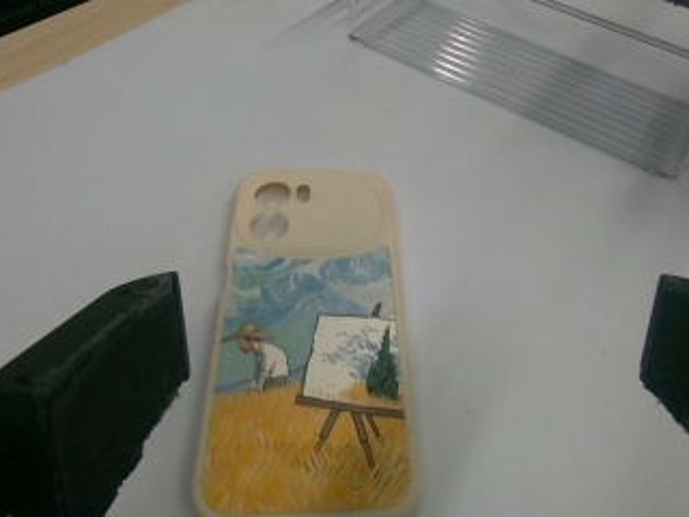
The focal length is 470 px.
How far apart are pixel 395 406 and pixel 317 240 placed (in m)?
0.091

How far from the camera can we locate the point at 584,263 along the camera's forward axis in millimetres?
242

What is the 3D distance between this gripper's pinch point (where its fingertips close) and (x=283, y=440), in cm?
9.7

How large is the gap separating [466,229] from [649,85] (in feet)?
0.722

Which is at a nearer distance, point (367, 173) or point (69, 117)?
point (367, 173)

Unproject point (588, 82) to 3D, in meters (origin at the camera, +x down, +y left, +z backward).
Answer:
(-0.131, -0.183, -0.337)

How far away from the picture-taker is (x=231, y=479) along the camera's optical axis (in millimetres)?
170

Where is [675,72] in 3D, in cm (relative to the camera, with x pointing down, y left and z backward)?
(-14.8, -26.2, -35.2)

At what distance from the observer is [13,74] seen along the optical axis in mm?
318

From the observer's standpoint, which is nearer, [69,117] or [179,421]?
[179,421]

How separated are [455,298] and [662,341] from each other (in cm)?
15.0

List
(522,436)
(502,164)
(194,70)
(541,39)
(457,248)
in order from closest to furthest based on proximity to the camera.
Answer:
(522,436) → (457,248) → (502,164) → (194,70) → (541,39)

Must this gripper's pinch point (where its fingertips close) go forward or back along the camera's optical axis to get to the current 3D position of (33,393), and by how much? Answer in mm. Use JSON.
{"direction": "back", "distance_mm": 56}

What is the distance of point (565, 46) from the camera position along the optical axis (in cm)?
36.4

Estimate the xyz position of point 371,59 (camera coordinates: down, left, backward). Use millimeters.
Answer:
(-146, -20, -342)

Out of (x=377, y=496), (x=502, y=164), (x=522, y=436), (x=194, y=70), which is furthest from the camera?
(x=194, y=70)

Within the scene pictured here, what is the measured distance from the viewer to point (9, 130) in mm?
284

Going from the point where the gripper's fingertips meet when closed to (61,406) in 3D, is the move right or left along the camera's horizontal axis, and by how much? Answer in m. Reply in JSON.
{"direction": "left", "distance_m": 0.051}

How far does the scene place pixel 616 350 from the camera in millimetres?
213

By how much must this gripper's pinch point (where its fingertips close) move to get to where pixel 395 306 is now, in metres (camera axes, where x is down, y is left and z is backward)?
(0.015, -0.007, -0.102)

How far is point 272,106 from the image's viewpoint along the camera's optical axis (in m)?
0.306

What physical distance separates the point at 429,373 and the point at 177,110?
22.3 cm

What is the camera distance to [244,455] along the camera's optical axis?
0.572ft

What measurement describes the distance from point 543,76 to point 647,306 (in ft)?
0.639

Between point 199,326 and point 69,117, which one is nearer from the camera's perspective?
point 199,326

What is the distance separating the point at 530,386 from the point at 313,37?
291mm

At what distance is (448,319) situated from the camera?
0.220 metres
